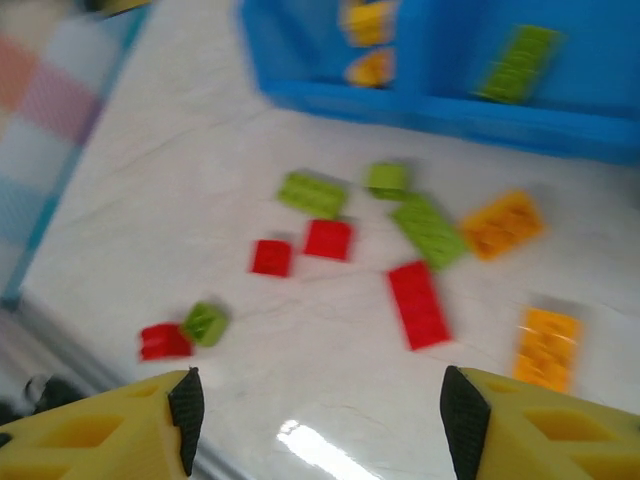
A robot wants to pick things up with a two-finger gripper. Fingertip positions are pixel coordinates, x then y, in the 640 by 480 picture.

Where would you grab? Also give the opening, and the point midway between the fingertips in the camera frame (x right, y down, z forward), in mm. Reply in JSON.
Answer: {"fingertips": [[298, 227], [354, 180]], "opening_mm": 67, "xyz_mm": [10, -34, 360]}

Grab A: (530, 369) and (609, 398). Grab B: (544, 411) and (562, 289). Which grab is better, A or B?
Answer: B

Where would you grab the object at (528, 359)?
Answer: [[502, 335], [592, 361]]

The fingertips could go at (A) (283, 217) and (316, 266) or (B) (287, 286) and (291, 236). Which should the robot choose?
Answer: B

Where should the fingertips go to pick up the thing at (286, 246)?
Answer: [[261, 237], [293, 287]]

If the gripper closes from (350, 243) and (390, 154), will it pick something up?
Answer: No

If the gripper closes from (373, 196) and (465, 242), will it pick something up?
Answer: No

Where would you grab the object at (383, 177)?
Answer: [[367, 235], [470, 198]]

